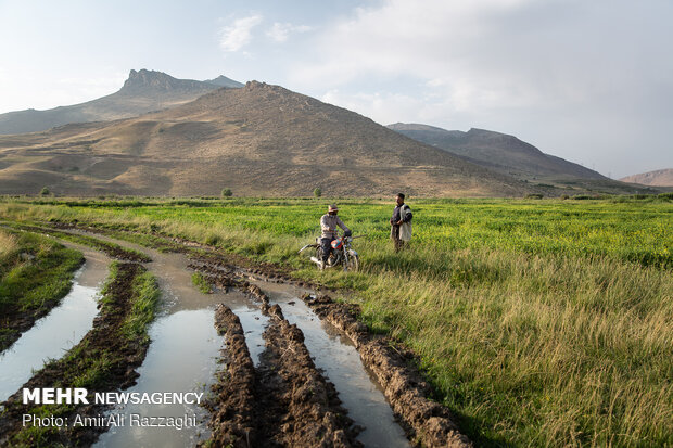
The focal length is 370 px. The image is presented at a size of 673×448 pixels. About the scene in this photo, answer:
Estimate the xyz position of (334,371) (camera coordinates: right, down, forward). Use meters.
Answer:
(-0.03, 2.33, 5.79)

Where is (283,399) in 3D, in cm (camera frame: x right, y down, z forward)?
(-68, 227, 472)

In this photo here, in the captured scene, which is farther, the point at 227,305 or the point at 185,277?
the point at 185,277

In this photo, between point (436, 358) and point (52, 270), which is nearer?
point (436, 358)

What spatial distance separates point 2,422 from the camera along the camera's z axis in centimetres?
417

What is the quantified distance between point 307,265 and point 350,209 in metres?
22.3

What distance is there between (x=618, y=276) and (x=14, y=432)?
1196cm

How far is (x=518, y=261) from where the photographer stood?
10.2 m

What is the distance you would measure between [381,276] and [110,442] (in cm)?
737

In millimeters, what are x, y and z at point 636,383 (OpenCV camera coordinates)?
(3816, 2029, 4652)

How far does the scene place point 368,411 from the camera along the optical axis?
15.4 feet

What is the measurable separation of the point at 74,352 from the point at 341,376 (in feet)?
14.2

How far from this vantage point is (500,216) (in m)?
27.6

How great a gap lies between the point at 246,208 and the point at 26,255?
2229 cm

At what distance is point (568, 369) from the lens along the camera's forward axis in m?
4.97

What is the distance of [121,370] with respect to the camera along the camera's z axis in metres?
5.47

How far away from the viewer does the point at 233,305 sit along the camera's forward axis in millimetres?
8969

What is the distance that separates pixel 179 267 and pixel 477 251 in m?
10.4

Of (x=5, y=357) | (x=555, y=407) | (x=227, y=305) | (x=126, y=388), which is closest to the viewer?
(x=555, y=407)

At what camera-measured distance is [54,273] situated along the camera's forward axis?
11547mm

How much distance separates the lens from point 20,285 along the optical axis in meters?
9.76

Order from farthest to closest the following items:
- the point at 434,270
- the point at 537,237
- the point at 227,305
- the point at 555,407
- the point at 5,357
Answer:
1. the point at 537,237
2. the point at 434,270
3. the point at 227,305
4. the point at 5,357
5. the point at 555,407
